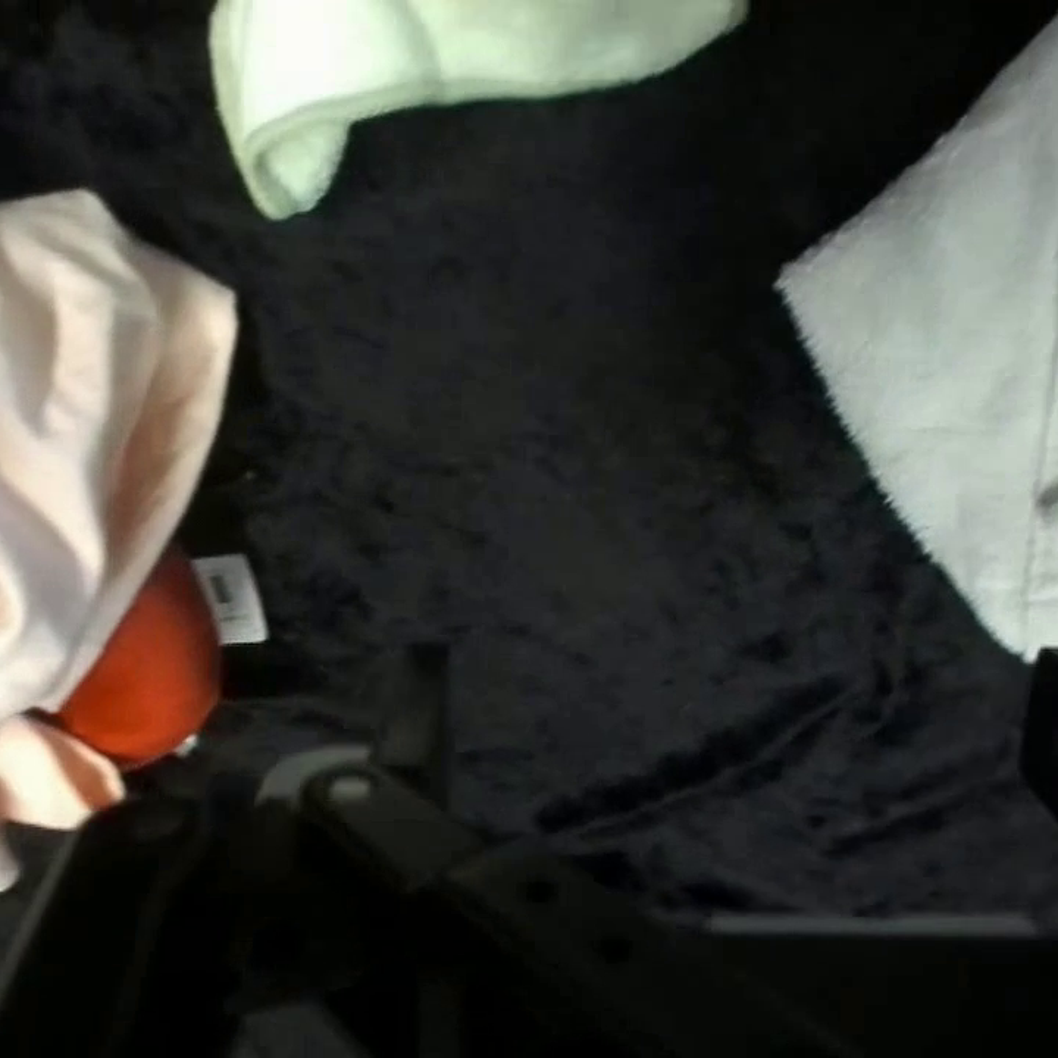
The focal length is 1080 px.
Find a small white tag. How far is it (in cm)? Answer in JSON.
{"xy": [224, 575], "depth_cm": 36.1}
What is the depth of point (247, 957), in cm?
11.2
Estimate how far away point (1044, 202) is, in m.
0.26
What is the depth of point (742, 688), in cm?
36.3
